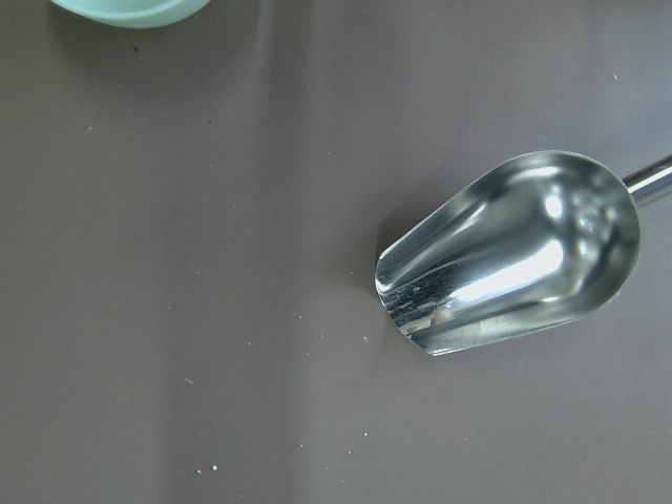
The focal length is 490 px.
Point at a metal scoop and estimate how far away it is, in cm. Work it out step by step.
Position in the image: (532, 246)
Opposite edges: (376, 284), (637, 214)
Size in pixels = sqrt((637 - 376)^2 + (284 - 214)^2) = 270 px
Real size: about 14.9 cm
Depth = focal length * real size / size in pixels = 490 * 14.9 / 270 = 27.0 cm
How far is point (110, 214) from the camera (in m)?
0.32
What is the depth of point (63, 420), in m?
0.32
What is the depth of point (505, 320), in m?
0.29
